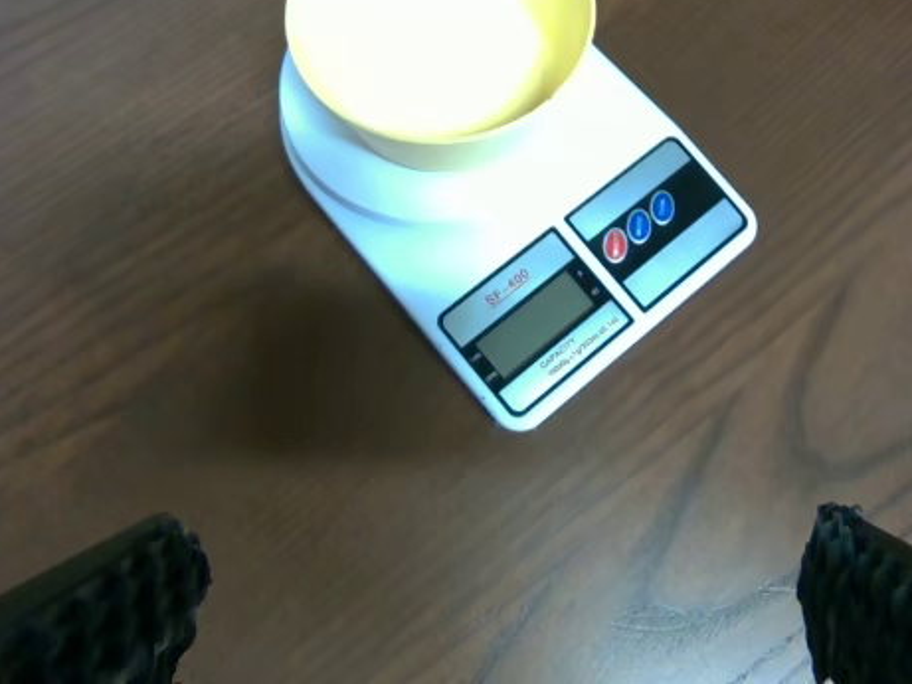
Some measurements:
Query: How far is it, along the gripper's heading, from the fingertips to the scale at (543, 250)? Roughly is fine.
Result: approximately 20 centimeters
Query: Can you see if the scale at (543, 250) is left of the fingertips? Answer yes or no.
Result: no
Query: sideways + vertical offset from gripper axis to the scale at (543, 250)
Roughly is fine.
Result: 2 centimeters right and 2 centimeters down
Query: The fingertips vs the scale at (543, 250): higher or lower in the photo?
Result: lower
